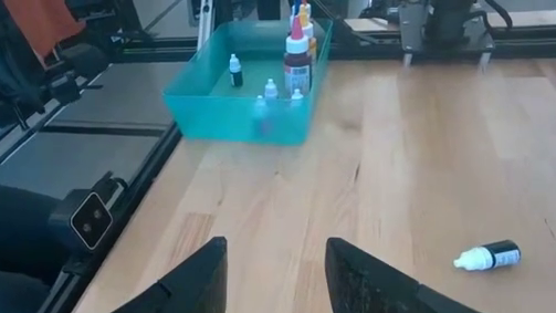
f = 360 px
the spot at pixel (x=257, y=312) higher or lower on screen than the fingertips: lower
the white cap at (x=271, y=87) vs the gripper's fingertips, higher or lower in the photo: higher
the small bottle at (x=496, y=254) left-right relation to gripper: right
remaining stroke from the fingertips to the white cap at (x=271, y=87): 38.9cm
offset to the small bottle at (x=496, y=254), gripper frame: right 18.8cm, then down 8.6cm, then forward 15.1cm
